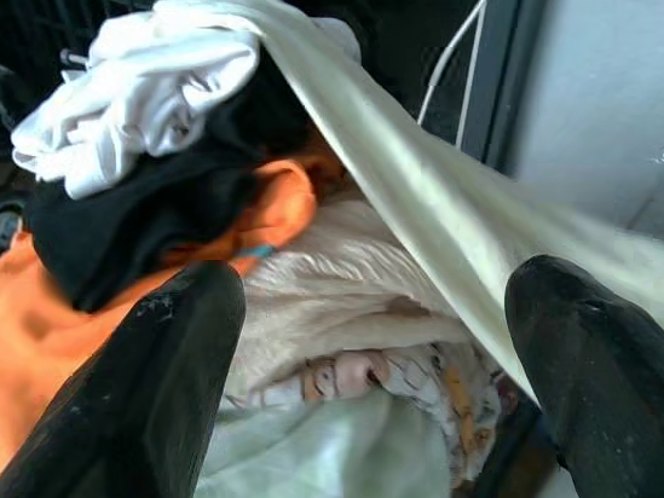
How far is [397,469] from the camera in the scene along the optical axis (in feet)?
0.783

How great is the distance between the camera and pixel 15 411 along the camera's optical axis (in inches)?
8.00

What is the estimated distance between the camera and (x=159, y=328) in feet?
0.228

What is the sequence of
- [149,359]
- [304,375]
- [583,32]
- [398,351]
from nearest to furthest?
[149,359], [304,375], [398,351], [583,32]

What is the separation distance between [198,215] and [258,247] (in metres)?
0.031

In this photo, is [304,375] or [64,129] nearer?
[304,375]

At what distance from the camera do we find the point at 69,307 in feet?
0.729

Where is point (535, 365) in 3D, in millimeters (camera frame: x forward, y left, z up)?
(90, -38, -22)

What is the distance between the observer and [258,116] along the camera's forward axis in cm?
24.2

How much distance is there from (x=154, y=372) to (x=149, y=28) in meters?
0.245

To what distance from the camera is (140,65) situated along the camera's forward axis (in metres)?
0.225

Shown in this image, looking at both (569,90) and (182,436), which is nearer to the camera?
(182,436)

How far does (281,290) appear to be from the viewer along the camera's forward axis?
0.209 meters

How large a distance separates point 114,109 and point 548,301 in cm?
21.3

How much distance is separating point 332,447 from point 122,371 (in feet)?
0.539

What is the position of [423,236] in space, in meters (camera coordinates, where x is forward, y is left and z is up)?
(0.229, -0.043, 0.006)

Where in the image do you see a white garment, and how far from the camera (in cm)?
(139, 91), 22.8 cm

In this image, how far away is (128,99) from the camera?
227 millimetres
